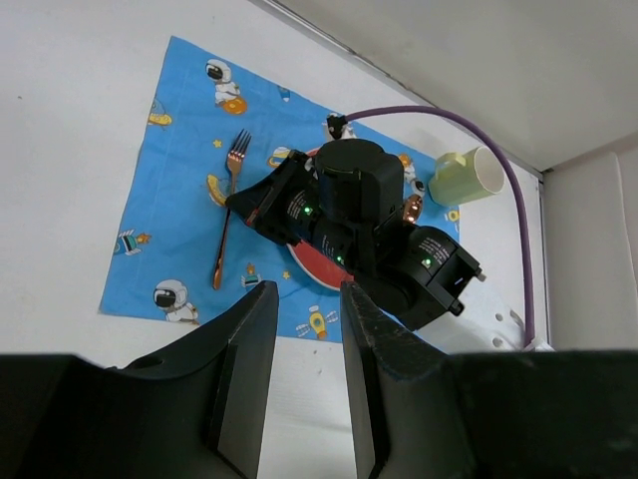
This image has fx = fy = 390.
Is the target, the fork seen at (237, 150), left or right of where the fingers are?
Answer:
Left
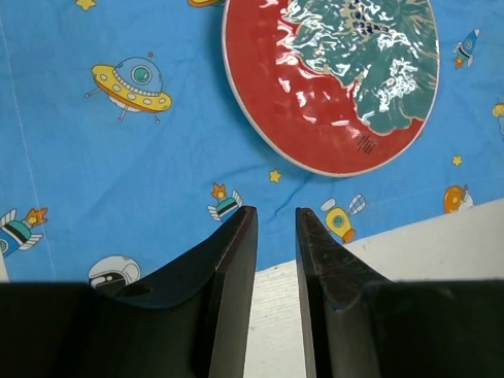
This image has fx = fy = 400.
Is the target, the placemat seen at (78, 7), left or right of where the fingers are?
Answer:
Left
